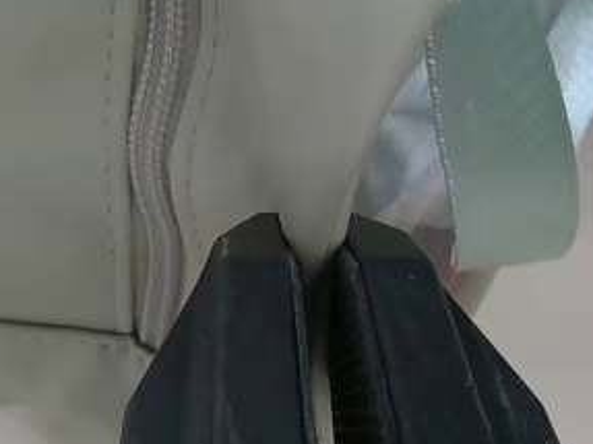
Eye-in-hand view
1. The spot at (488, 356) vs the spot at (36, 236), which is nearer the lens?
the spot at (488, 356)
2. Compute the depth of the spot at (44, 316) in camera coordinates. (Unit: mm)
137 millimetres
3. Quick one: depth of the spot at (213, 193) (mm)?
108 millimetres
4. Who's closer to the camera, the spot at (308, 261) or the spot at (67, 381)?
the spot at (308, 261)
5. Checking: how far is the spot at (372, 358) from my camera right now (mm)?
70 millimetres
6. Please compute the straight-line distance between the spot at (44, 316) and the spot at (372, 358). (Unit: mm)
83 millimetres
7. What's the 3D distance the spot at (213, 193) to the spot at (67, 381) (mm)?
60 millimetres
